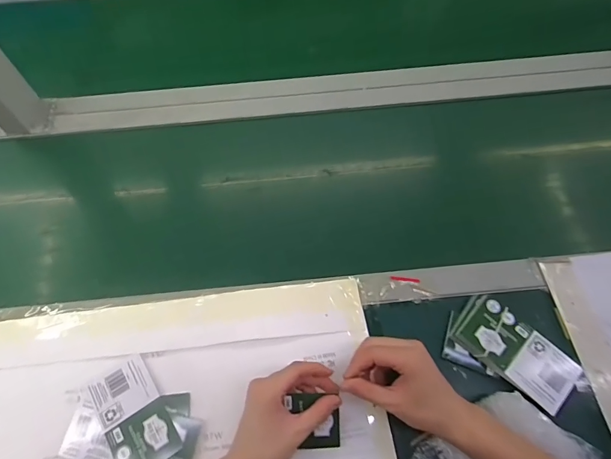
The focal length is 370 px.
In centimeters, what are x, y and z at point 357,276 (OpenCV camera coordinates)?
(6.8, 6.4, 51.2)

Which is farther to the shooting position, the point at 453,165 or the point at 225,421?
the point at 453,165

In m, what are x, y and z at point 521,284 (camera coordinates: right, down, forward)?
(0.291, 0.075, 0.533)

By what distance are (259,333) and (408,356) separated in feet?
0.61

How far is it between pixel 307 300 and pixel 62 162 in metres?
0.72

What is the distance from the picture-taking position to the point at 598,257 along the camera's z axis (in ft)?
1.77

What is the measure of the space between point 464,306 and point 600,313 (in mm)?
172

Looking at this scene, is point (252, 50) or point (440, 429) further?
point (252, 50)

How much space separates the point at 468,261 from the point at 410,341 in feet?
6.03

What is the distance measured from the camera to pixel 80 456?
1.325 ft

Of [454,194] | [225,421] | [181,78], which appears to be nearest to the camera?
[225,421]

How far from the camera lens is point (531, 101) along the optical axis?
3.954 feet

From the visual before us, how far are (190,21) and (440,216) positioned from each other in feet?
5.47

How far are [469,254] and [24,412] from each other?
6.708 feet

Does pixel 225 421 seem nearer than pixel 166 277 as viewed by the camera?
Yes

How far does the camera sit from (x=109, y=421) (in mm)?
417

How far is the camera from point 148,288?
102.9cm

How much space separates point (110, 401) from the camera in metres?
0.43

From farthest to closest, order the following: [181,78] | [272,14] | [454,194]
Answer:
[454,194], [181,78], [272,14]

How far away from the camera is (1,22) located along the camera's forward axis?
730 mm

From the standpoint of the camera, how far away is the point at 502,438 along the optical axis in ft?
1.29

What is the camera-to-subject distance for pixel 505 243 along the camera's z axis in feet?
6.51

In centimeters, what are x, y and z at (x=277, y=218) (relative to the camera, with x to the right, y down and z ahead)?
(-6.4, -2.5, 82.4)
